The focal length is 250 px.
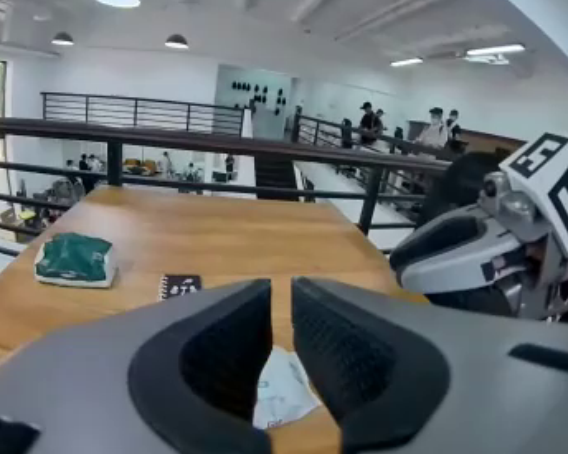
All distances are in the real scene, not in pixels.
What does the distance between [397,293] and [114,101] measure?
25.169 ft

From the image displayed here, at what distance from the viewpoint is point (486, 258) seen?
0.560 ft

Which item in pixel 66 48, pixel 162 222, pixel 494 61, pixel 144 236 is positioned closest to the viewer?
pixel 144 236

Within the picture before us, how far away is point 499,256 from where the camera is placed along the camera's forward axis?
0.167 meters

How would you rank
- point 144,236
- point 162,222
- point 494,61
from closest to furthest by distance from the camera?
point 144,236 → point 162,222 → point 494,61

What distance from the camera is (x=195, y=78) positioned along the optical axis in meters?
5.623

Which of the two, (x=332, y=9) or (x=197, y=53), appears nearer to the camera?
(x=332, y=9)

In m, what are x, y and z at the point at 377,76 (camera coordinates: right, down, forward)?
(2.722, -4.149, 5.909)

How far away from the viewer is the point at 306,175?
640.5 cm

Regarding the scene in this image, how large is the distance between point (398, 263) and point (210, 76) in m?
7.101

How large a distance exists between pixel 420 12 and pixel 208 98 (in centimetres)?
563.4

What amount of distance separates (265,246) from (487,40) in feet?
21.103

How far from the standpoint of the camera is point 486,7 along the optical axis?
107.1 centimetres

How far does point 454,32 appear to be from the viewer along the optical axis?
149.18 inches

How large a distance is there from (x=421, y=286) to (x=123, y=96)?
25.031ft

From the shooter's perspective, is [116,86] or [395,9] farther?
[116,86]

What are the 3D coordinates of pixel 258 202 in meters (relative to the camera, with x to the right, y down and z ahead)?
(-0.104, -0.099, 1.008)

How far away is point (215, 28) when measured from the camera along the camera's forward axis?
15.839ft

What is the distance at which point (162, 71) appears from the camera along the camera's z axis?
531.2cm

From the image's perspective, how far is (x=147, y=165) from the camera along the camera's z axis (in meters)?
6.055

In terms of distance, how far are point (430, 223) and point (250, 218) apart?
680mm

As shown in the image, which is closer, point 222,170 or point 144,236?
point 144,236

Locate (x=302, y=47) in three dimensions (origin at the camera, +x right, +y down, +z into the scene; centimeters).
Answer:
(52.8, -470.1, 539.2)
